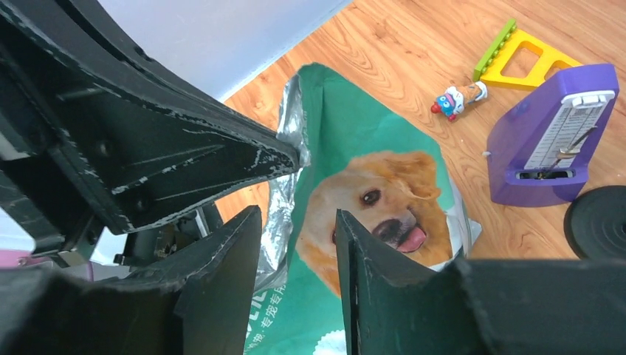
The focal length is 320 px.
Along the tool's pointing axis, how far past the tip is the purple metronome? Approx. 5.6 in.
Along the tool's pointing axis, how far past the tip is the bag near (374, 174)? Approx. 1.8 in.
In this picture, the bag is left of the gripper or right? Should be right.
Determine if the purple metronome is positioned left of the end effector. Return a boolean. false
